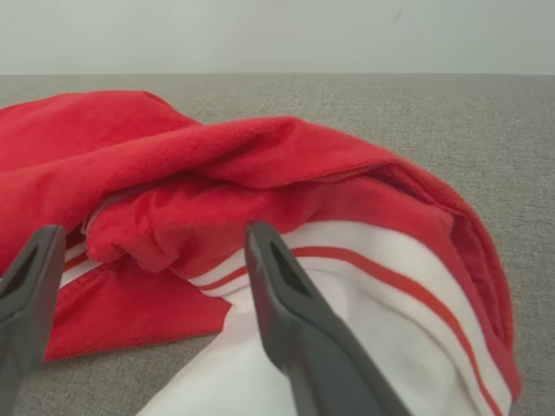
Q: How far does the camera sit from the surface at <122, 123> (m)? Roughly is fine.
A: 0.24 m
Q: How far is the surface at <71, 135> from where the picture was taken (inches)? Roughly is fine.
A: 10 in
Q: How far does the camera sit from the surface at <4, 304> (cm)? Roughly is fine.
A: 7 cm
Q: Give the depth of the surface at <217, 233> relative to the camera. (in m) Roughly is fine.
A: 0.14 m
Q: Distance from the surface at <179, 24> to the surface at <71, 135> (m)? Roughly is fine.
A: 0.35 m
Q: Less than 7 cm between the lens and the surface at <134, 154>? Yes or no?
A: No
